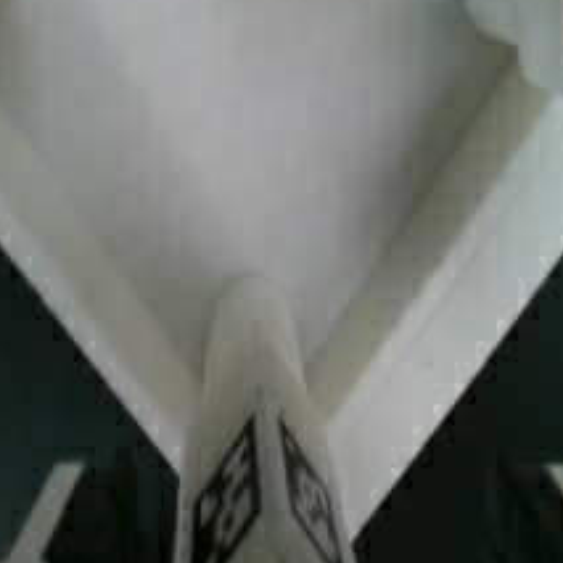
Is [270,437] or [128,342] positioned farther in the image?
[128,342]

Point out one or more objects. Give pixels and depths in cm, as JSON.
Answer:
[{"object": "leg", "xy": [255, 445], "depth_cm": 9.7}]

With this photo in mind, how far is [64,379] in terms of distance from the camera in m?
0.155

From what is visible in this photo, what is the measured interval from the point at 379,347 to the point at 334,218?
3.2cm

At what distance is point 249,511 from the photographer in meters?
0.088

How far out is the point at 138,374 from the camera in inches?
5.08

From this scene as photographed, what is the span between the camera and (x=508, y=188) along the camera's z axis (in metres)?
0.126

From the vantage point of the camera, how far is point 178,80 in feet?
0.442

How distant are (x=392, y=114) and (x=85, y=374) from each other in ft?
0.401

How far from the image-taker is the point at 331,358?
0.500ft

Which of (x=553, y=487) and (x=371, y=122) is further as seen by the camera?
(x=371, y=122)

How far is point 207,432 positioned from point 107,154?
65mm

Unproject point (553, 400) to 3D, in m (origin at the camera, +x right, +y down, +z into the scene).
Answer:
(0.117, 0.029, 0.178)

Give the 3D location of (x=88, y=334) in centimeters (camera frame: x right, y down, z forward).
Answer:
(-5.6, 0.9, 12.2)

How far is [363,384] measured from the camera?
5.36 inches

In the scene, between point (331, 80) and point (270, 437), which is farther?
point (331, 80)

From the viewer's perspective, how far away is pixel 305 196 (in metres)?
0.147

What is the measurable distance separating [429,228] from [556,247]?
3.8 cm
